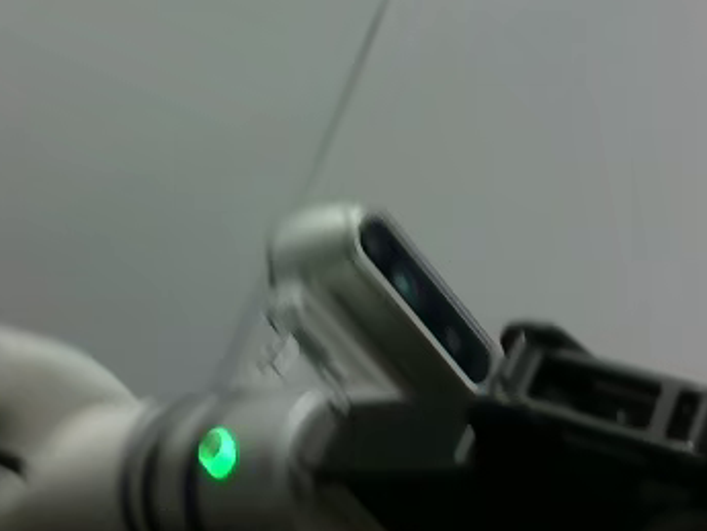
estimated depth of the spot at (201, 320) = 724 millimetres
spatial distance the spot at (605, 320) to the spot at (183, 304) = 269 millimetres
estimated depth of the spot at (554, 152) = 779 millimetres
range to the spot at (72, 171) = 695 millimetres
